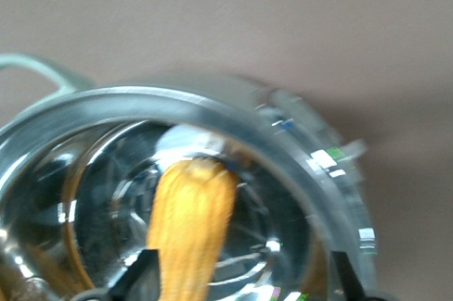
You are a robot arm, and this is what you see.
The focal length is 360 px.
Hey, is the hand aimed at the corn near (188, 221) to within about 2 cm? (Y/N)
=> N
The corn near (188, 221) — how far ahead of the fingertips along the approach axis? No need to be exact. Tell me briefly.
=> Around 8 cm to go.
